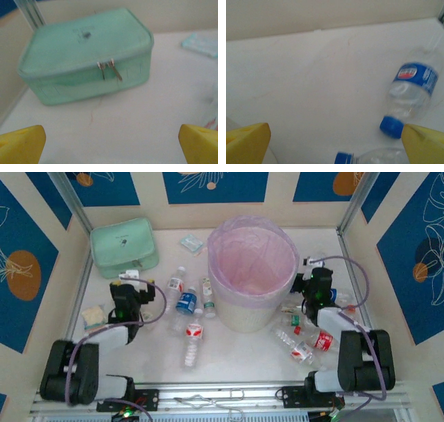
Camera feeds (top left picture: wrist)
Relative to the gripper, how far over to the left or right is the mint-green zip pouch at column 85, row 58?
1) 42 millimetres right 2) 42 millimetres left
2) 42 millimetres left
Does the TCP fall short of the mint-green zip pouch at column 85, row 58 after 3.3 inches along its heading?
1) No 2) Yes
2) Yes
